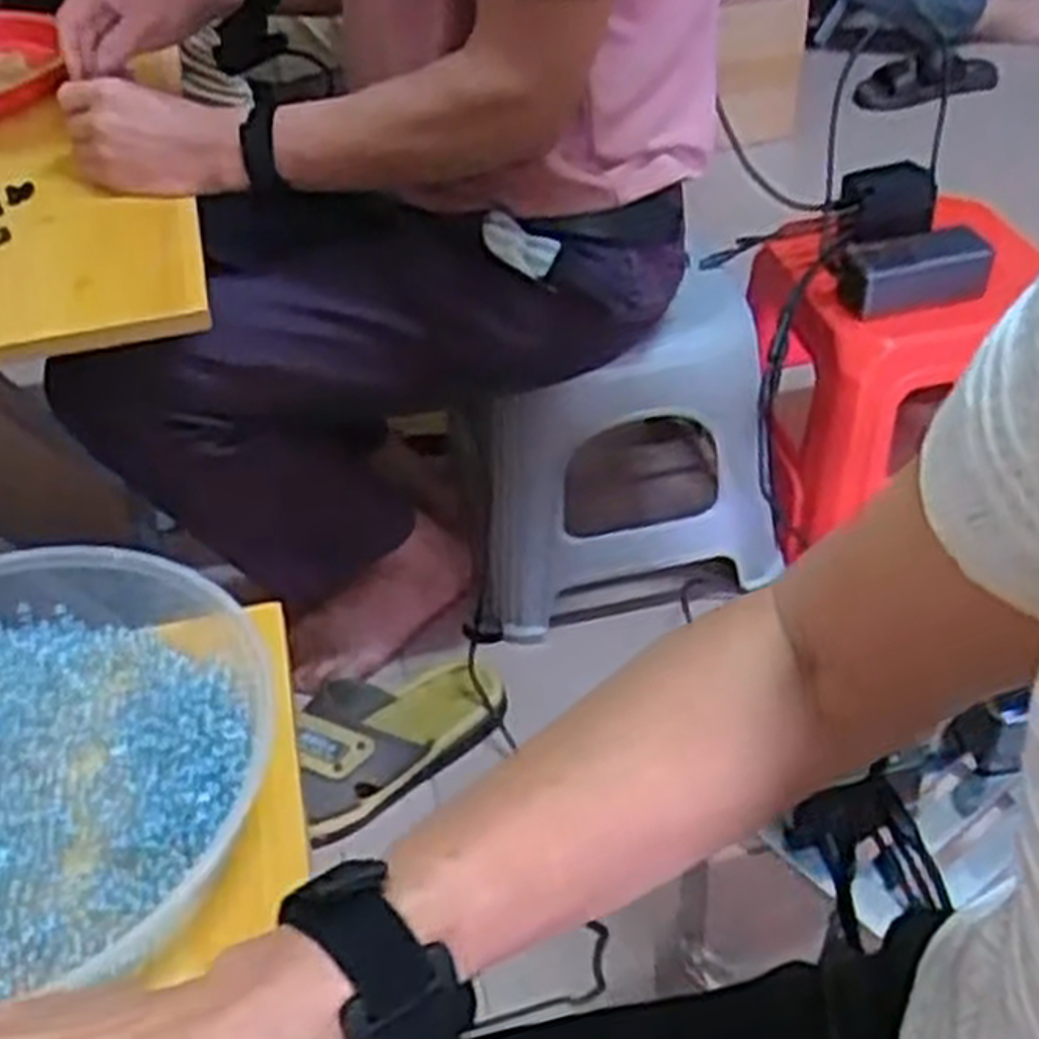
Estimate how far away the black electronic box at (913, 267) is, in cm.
117.1
